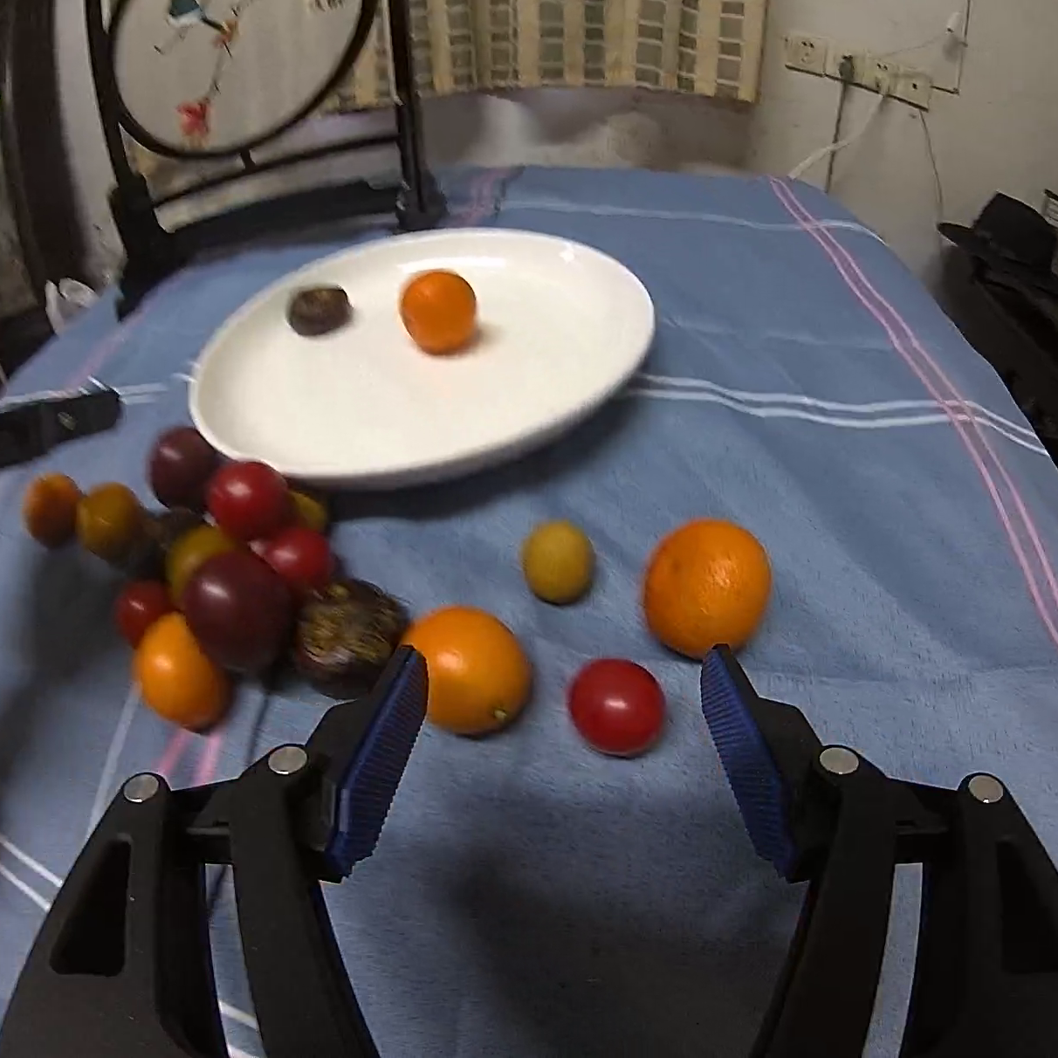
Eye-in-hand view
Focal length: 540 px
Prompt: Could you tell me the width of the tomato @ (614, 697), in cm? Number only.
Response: 2.7

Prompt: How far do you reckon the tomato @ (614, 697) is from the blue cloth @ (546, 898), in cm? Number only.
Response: 6.3

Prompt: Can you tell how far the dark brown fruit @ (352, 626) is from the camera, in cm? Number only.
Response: 16.1

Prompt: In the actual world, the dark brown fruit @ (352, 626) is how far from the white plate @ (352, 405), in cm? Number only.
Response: 14.0

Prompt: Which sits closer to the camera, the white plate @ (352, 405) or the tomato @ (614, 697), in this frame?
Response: tomato

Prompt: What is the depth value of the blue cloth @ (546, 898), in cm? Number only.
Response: 12.2

